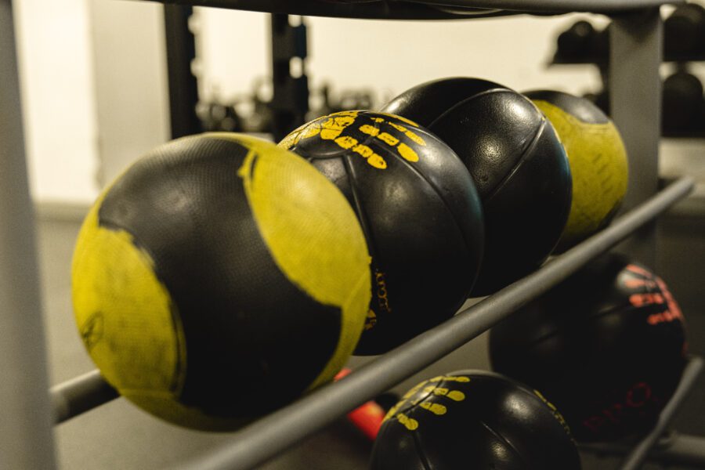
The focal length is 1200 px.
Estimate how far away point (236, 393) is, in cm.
100.7
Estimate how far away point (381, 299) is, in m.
1.168
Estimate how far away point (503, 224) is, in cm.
135.4
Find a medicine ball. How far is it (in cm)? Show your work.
Location: (220, 281)
Edges: (84, 340), (356, 220)
Apparent span = sqrt((356 - 84)^2 + (340 - 220)^2) = 297 px
True span: about 25.0 cm
Depth = focal length * true span / apparent span = 1200 * 25.0 / 297 = 101.0 cm
